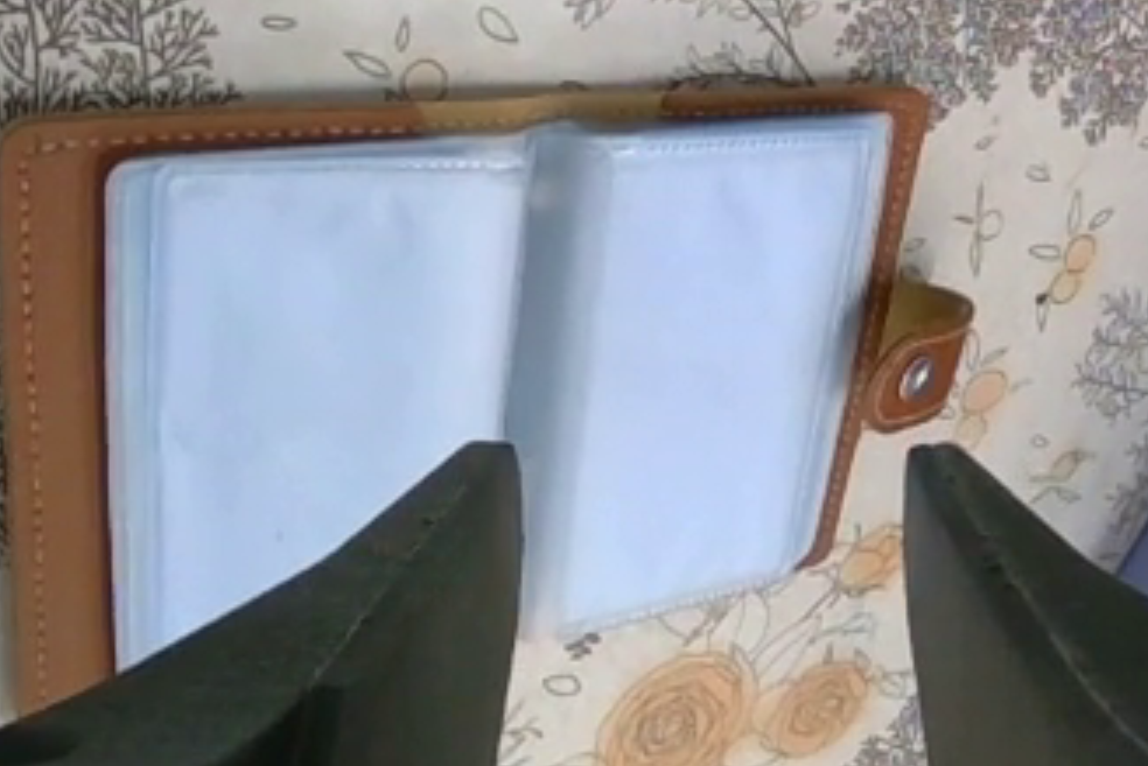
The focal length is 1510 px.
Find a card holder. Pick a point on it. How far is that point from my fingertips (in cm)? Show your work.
Where the fingertips would meet: pixel (716, 454), depth ~ 14.9 cm
Card holder: pixel (652, 372), depth ~ 25.8 cm
Forward = object depth - fingertip depth = 25.8 - 14.9 = 10.9 cm
Right of the fingertips ~ -1.3 cm
Down from the fingertips ~ 0.0 cm
Total distance = sqrt(forward**2 + right**2 + down**2) = sqrt(10.9**2 + (-1.3)**2 + 0.0**2) = 11.0 cm
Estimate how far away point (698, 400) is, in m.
0.27
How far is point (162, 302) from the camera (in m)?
0.20
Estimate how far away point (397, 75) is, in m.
0.22
